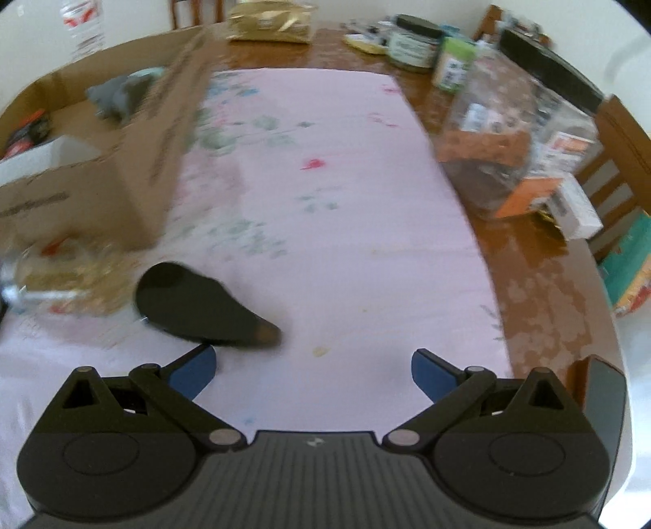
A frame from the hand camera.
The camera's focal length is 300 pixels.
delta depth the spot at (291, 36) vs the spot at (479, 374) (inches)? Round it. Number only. 10
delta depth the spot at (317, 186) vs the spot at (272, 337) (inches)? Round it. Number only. 2
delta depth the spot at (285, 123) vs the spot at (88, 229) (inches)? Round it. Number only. 4
